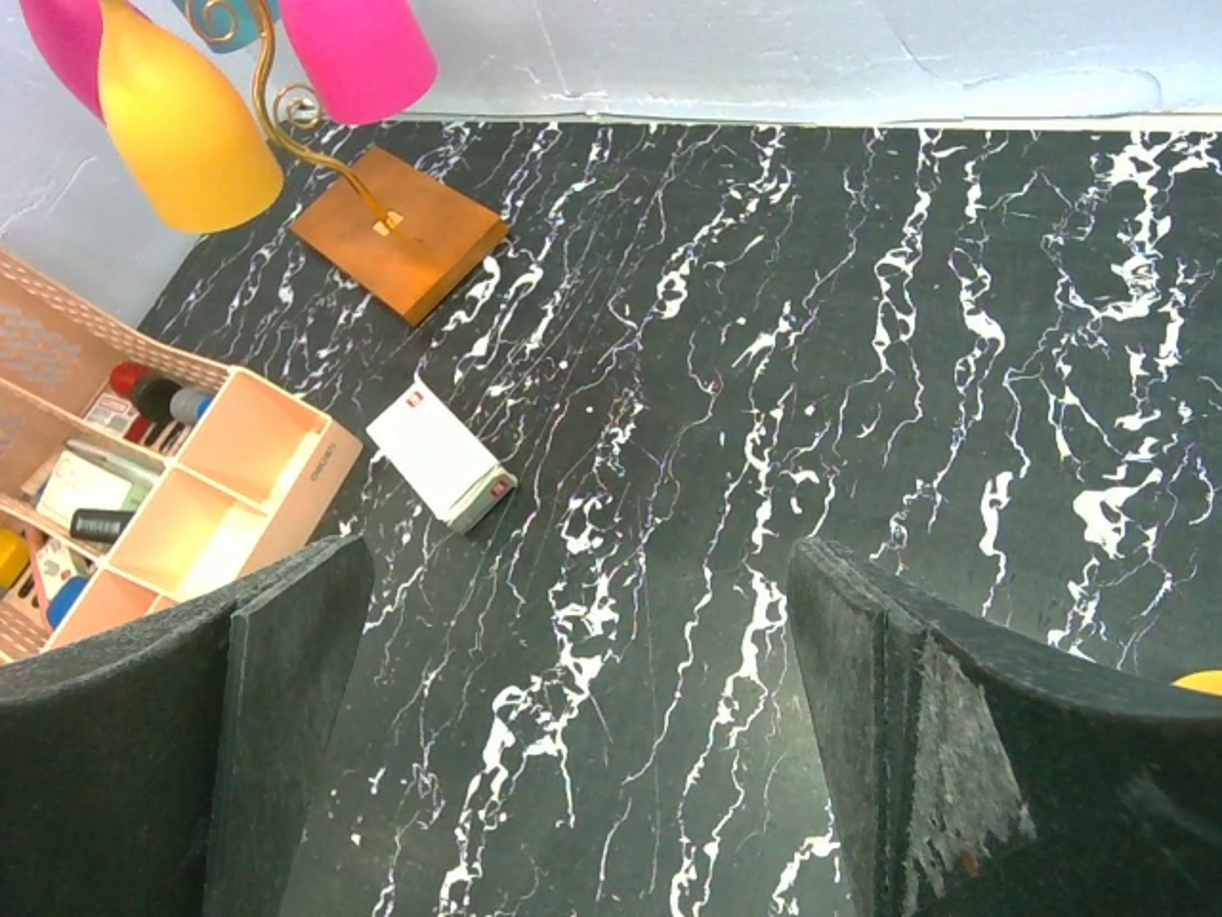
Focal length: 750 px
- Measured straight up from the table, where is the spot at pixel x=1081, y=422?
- roughly 0.000m
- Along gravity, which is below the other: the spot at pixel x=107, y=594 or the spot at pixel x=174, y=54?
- the spot at pixel x=107, y=594
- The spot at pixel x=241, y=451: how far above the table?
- roughly 0.051m
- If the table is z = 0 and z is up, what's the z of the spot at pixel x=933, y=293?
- roughly 0.000m
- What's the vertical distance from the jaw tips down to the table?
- roughly 0.303m
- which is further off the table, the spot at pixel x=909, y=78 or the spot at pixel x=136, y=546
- the spot at pixel x=136, y=546
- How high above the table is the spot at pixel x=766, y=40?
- roughly 0.052m
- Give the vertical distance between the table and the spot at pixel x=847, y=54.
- roughly 0.039m
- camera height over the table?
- roughly 0.434m
